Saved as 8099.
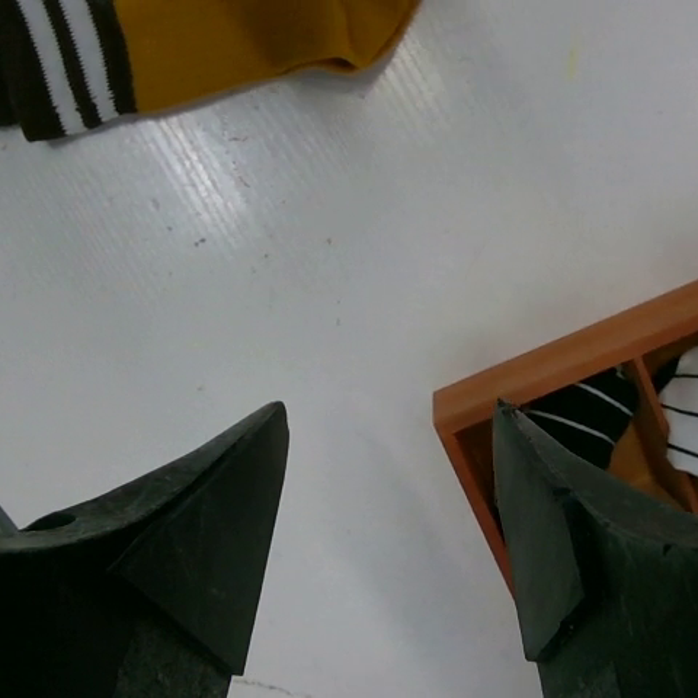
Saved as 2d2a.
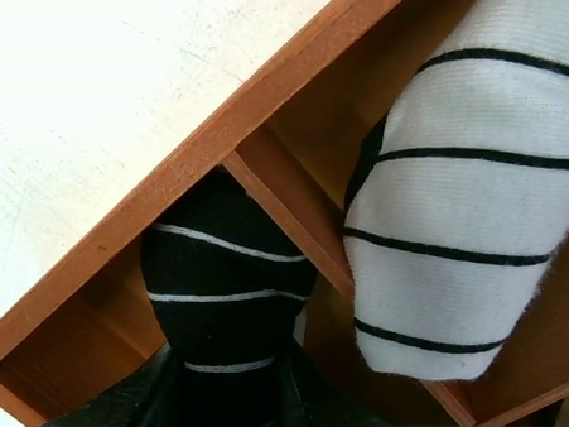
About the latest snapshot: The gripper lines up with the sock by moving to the right.
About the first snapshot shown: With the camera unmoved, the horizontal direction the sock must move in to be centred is right.
